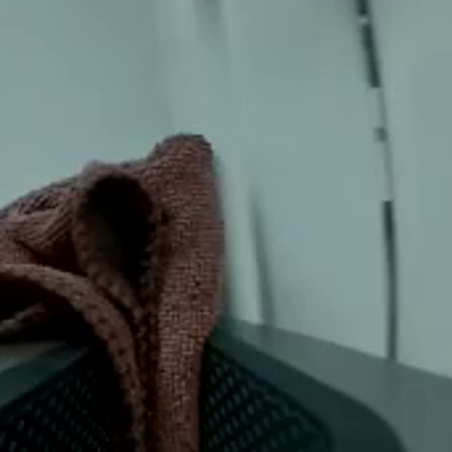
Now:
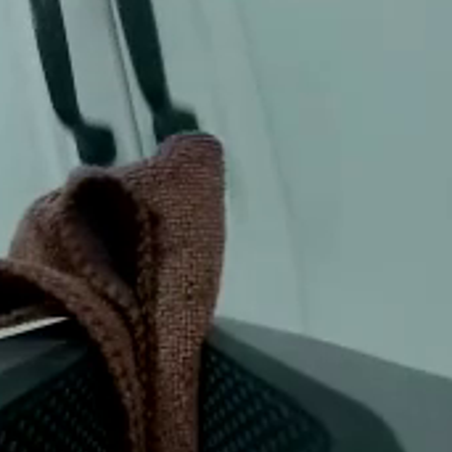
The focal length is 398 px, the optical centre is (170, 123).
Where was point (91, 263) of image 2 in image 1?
on the gripper
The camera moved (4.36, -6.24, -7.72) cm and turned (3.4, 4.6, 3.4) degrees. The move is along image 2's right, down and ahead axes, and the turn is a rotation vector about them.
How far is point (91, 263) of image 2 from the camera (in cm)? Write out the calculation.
Same point in image 1: it moves with the camera, so can't triangulate
Depth ≈ 9.0 cm
